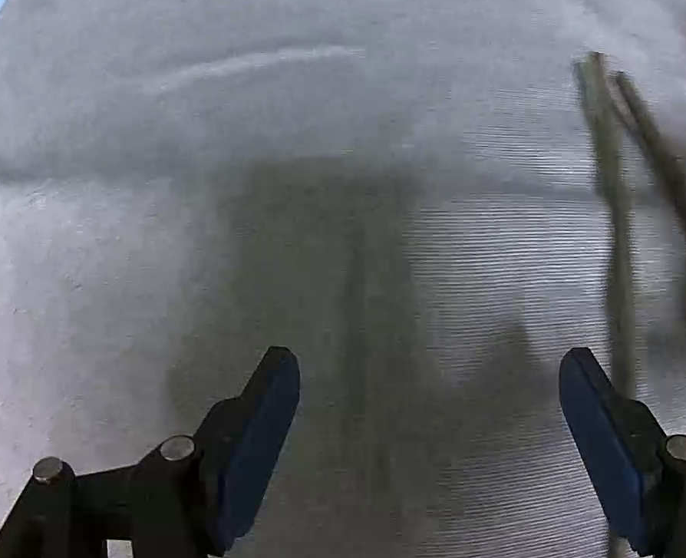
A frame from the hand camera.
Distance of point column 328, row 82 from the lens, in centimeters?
Looks like 18.6cm.
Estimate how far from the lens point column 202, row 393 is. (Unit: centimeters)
Looks like 15.0cm.
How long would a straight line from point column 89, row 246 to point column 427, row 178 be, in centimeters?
Straight line: 13.5cm.
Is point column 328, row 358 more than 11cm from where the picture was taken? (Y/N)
Y
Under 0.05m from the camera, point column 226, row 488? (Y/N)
N
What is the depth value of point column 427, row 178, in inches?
It's about 6.7in away.
